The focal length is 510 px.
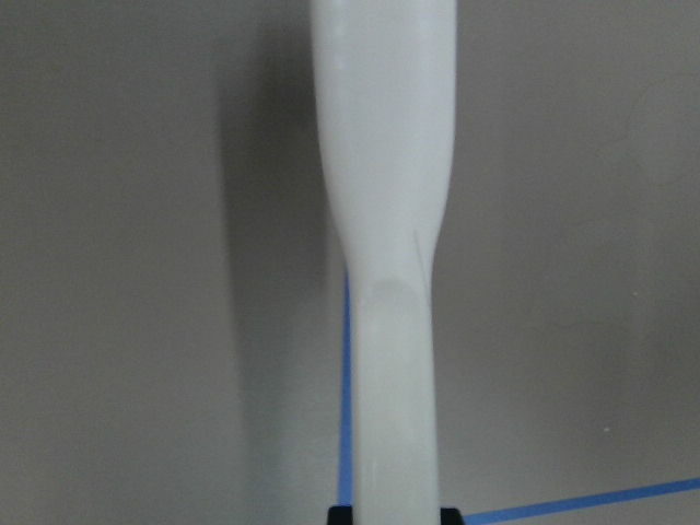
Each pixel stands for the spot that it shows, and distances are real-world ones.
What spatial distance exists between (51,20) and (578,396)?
38.7 cm

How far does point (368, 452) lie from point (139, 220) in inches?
7.64

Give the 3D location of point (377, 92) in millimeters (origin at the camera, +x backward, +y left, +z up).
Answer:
(-128, -7, 43)

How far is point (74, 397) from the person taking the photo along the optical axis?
0.921ft

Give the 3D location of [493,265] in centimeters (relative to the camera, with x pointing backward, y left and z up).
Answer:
(-32.0, -9.0, -0.3)

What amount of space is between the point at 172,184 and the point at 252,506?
20.5cm

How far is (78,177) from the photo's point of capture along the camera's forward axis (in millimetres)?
256

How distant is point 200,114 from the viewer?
0.261 m

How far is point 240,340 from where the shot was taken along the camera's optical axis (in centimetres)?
29.4

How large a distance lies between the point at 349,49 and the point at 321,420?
9.54 inches

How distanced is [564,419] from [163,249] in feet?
0.959

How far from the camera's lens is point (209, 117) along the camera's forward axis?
0.861 feet

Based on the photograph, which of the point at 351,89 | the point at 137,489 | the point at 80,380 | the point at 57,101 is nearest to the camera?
the point at 351,89

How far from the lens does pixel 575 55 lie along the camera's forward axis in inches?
11.80

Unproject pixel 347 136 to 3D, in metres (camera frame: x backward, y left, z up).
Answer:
(-0.130, 0.001, 0.032)

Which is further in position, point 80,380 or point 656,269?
point 656,269

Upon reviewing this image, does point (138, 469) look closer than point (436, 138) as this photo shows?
No

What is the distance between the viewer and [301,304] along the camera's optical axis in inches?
11.66

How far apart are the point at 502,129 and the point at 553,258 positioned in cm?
9.2

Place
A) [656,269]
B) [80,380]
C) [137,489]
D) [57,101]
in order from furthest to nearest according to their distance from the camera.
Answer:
[656,269] > [137,489] > [80,380] > [57,101]

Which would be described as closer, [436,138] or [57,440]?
[436,138]

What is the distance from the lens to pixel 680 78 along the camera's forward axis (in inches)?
12.60

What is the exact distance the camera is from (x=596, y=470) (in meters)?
0.376
